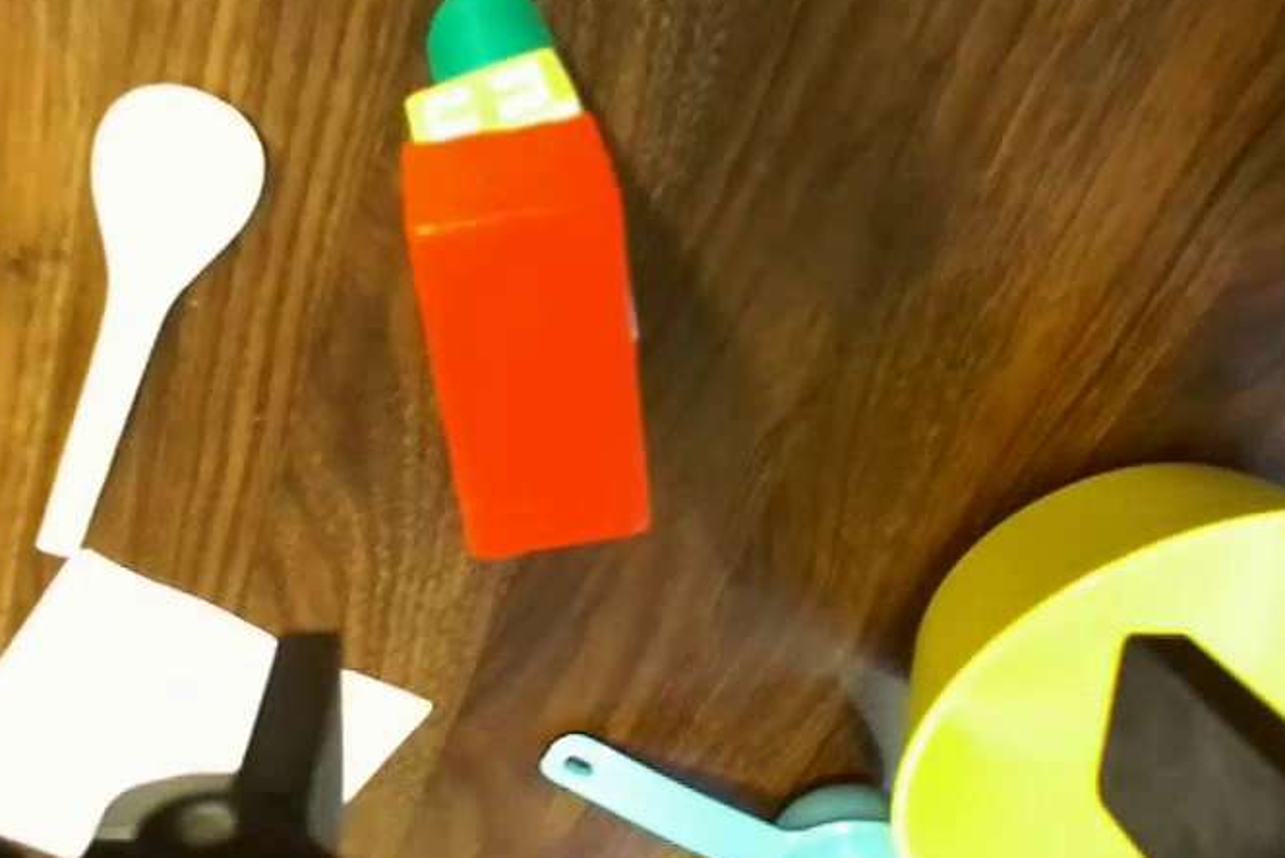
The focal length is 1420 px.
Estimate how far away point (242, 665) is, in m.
0.435
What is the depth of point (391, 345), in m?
0.372
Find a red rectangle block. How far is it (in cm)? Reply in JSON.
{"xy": [509, 192], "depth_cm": 20.1}
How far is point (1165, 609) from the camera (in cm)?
43.6
